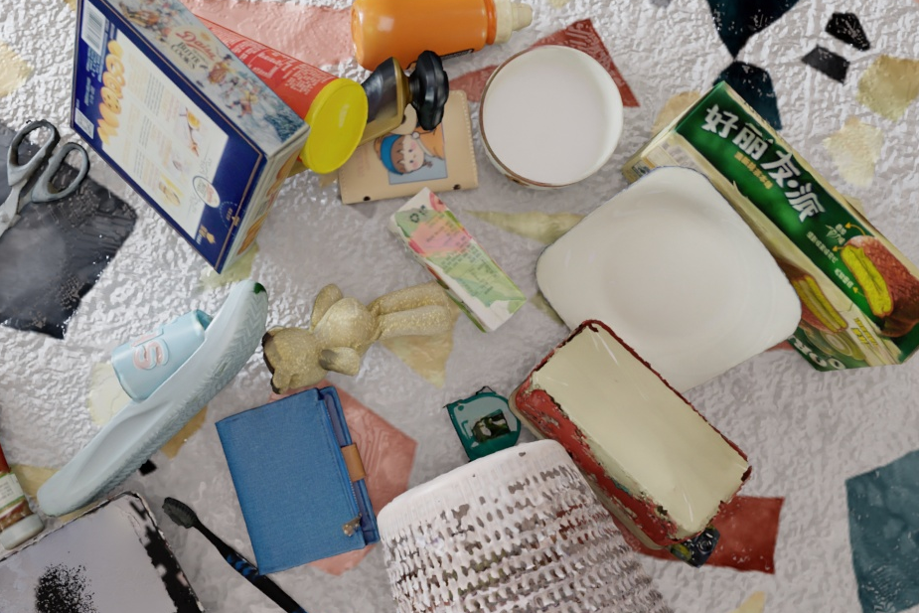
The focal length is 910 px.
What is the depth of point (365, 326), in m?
0.695
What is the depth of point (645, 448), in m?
0.654
